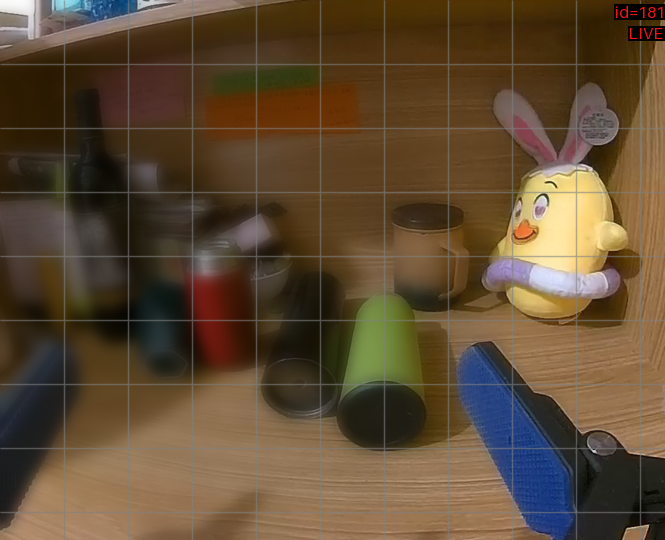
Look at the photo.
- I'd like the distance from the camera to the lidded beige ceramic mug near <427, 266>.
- Maybe 20.6 inches.
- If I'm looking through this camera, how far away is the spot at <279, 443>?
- It's 13.5 inches away.
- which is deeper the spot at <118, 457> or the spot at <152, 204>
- The spot at <152, 204> is more distant.
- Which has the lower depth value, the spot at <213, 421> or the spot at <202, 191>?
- Should be the spot at <213, 421>.
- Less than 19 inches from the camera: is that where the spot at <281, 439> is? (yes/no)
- yes
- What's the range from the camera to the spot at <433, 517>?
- 10.4 inches, roughly.
